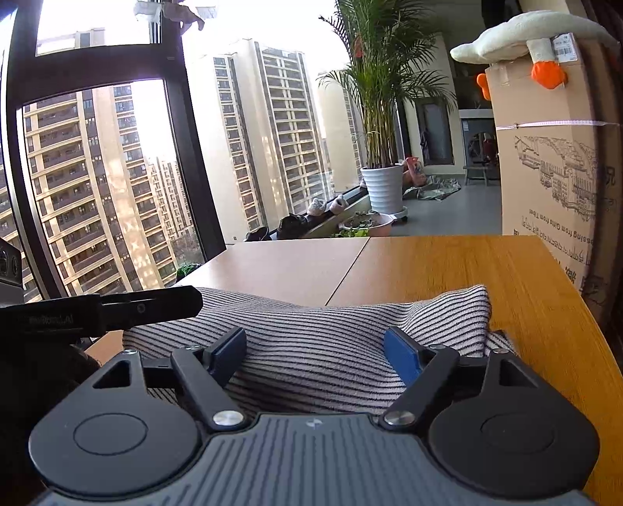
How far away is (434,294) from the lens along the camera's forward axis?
0.273m

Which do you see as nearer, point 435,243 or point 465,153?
point 435,243

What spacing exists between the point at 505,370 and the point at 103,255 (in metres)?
1.099

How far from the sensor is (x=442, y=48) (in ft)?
8.883

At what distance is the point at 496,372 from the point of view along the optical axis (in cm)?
6.7

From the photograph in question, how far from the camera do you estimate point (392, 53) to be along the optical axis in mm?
1596

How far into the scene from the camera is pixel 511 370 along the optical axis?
2.79 inches

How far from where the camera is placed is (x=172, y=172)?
105.5 cm

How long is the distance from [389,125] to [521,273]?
1975 millimetres

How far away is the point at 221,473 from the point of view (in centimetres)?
3.9

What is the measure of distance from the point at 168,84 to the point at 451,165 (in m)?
3.599

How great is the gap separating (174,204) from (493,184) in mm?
3328

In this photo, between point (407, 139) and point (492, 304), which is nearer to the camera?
point (492, 304)

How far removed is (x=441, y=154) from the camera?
3506mm

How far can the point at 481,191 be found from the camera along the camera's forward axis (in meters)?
2.667

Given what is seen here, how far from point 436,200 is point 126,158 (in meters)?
2.534

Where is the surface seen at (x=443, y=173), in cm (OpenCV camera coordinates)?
(174.7, -122.4, 351.8)

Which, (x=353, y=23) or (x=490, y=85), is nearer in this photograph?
(x=490, y=85)

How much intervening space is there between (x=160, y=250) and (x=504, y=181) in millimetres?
1304

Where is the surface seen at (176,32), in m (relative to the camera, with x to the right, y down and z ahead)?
(-0.558, -0.936, 0.790)

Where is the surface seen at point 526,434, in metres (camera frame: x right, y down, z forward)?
(0.045, 0.036, 0.041)

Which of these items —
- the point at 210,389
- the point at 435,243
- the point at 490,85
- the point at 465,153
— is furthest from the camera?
the point at 465,153

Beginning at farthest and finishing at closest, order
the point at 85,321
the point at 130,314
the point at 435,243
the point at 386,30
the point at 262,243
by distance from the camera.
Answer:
the point at 386,30 → the point at 262,243 → the point at 435,243 → the point at 130,314 → the point at 85,321
